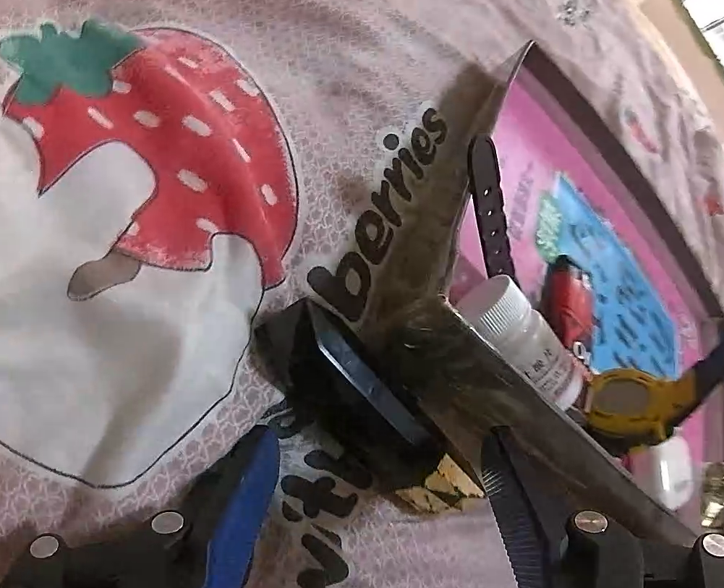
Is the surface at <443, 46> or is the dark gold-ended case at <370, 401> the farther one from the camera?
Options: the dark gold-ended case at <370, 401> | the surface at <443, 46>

the surface at <443, 46>

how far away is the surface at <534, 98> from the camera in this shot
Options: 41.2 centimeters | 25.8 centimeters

25.8 centimeters

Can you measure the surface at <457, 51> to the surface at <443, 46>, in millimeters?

12 millimeters

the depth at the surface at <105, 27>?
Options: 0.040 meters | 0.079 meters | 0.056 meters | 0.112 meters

0.112 meters

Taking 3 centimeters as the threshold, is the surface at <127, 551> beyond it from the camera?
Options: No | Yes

Yes

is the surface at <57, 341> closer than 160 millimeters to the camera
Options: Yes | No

Yes

